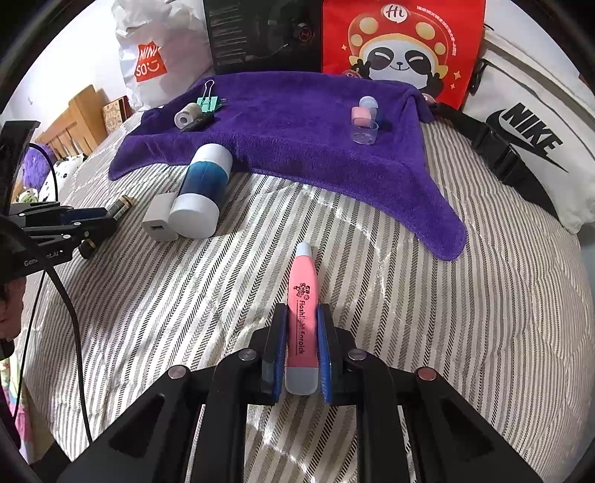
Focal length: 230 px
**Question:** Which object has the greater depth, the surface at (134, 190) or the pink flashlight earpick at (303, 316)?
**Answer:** The surface at (134, 190).

